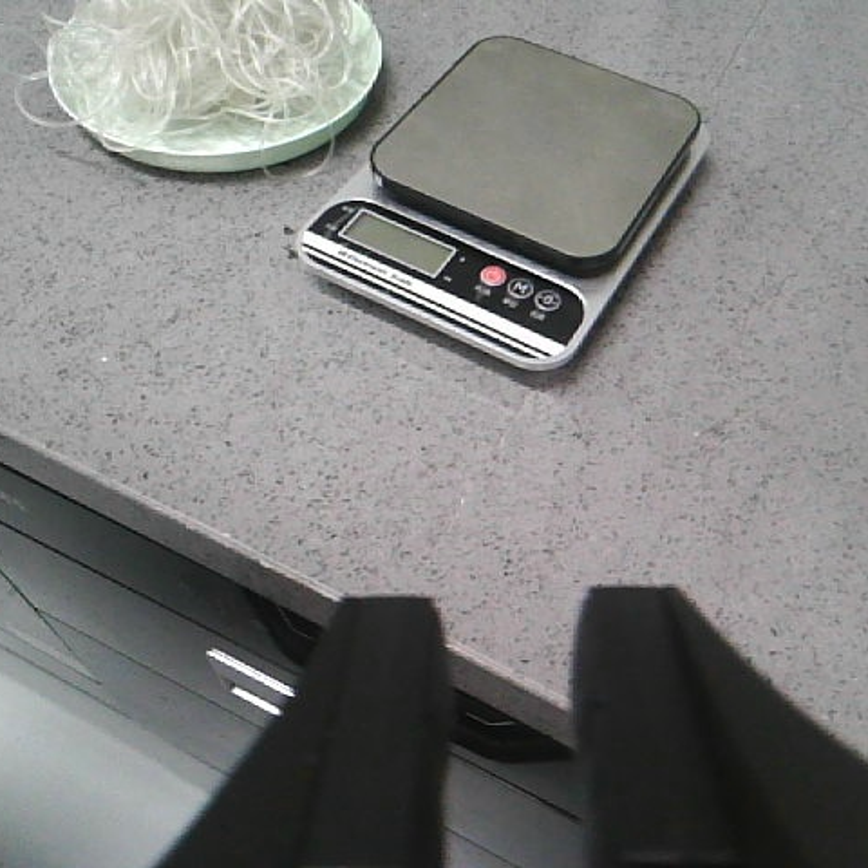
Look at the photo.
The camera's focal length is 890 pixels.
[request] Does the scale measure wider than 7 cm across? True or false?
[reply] true
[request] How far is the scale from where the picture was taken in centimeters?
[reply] That's 42.5 cm.
